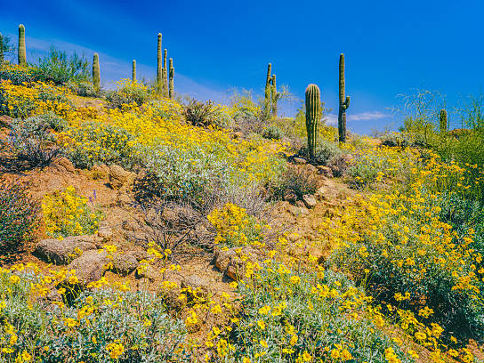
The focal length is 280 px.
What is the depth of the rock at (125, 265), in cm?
323.2
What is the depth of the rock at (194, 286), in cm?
288.7
